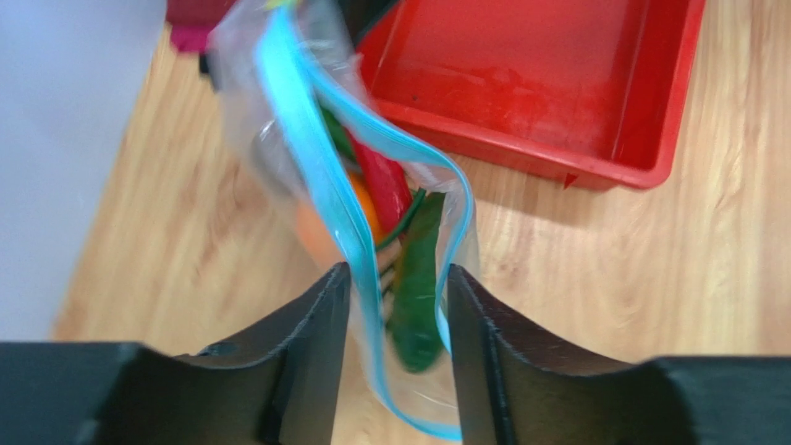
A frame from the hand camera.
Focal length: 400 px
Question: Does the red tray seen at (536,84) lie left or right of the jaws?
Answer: right

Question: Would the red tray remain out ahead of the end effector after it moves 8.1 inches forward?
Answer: yes

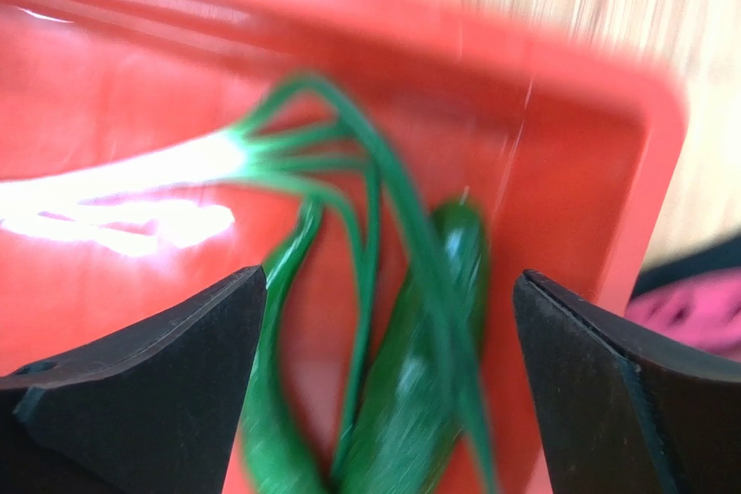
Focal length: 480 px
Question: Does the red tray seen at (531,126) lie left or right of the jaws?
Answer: right

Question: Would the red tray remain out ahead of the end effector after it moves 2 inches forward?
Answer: yes

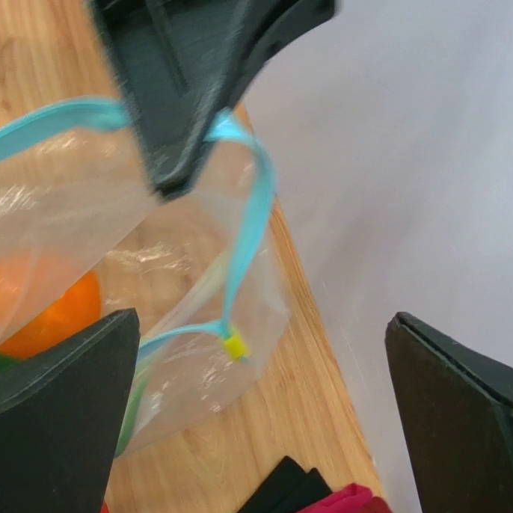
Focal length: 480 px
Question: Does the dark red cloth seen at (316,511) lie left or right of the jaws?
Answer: right

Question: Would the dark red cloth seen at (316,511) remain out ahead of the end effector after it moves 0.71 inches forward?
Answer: no

